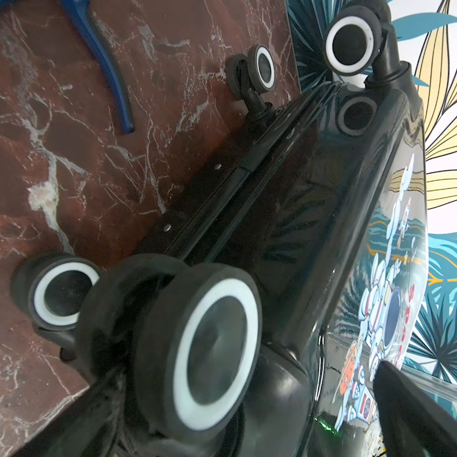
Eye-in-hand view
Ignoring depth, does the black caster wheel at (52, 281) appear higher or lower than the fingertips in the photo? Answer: higher
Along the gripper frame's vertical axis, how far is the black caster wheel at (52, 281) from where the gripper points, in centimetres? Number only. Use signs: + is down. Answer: 3.3
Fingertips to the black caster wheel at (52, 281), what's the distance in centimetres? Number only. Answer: 17.8
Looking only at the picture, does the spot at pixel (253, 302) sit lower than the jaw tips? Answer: no
